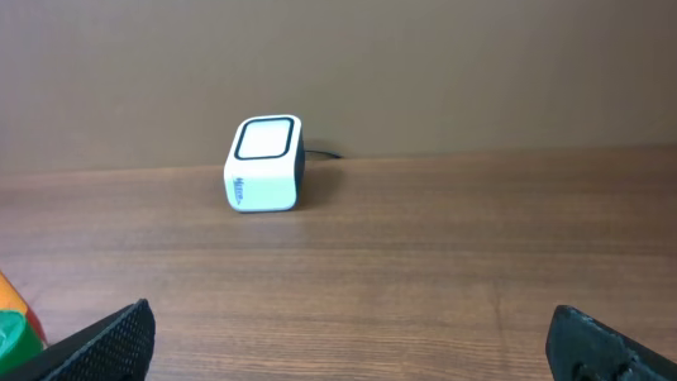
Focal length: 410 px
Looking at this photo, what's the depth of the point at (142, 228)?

20.6 inches, roughly.

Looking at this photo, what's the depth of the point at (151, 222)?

21.1 inches, roughly.

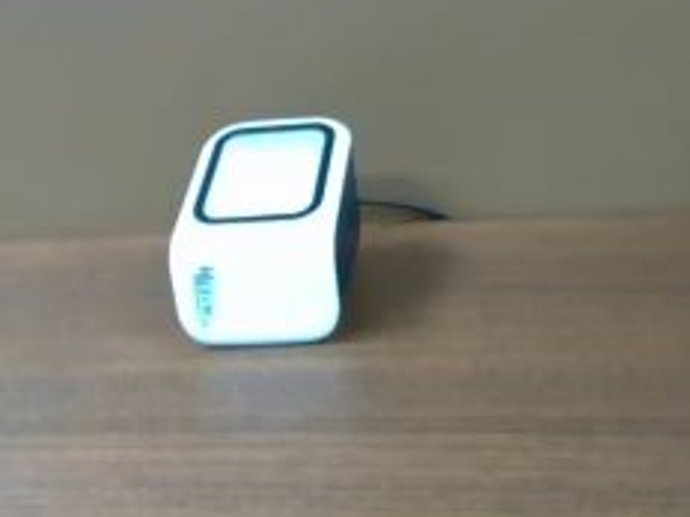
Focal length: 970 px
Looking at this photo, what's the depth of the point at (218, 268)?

20.3 inches, roughly.

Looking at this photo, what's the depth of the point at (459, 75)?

23.5 inches, roughly.

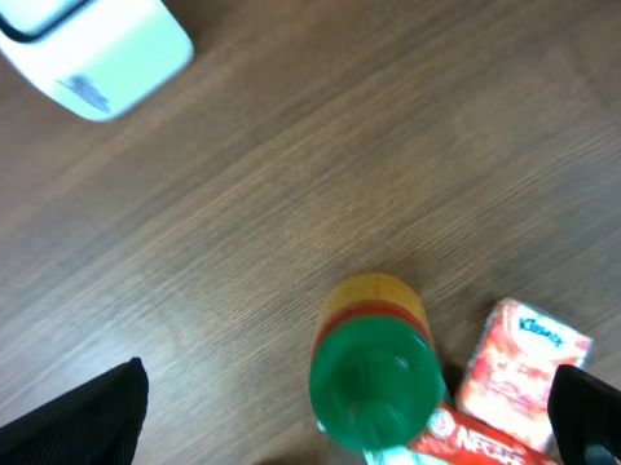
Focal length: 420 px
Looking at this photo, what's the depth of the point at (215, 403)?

11.3 inches, roughly.

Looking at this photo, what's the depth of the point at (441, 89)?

10.9 inches, roughly.

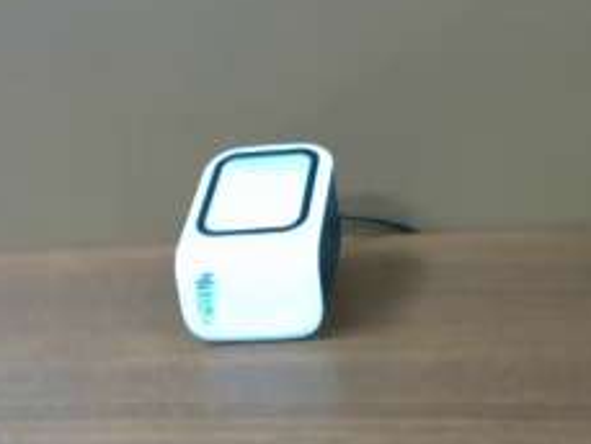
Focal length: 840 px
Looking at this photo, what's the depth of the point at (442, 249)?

23.8 inches, roughly.

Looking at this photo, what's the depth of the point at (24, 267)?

27.8 inches, roughly.

